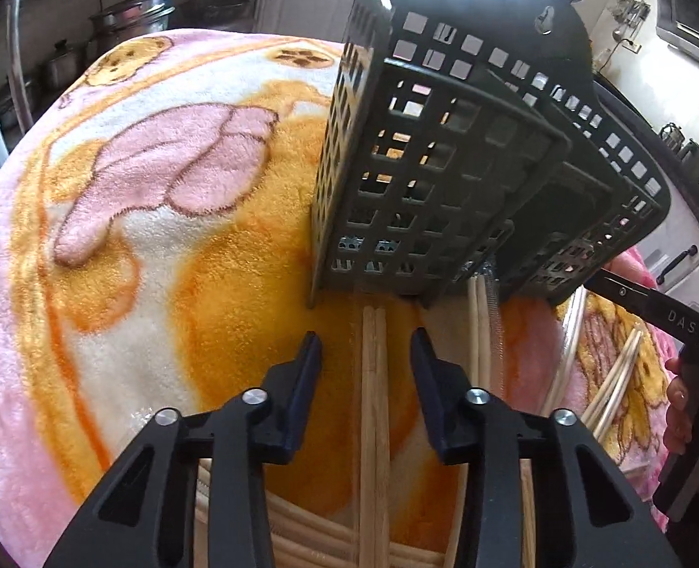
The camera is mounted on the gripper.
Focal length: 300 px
Comparing the dark grey plastic utensil basket seen at (440,189) and pixel (395,403), the more distant object is pixel (395,403).
Depth-wise, pixel (210,107) exceeds pixel (357,49) by 0.131 metres.
Pixel (438,340) appears at a camera distance of 0.142 metres.
Of pixel (131,114) and pixel (558,84), nearest the camera position is pixel (558,84).
The actual distance between pixel (558,84) and the dark grey plastic utensil basket seen at (440,189) is close to 0.116 metres.
The vector from pixel (484,152) to pixel (395,403) has a length of 0.103 metres.
From the viewpoint of this photo, pixel (484,152) is 0.073 metres away.
The segment joining pixel (357,49) and pixel (438,340) has a length of 0.128 metres.
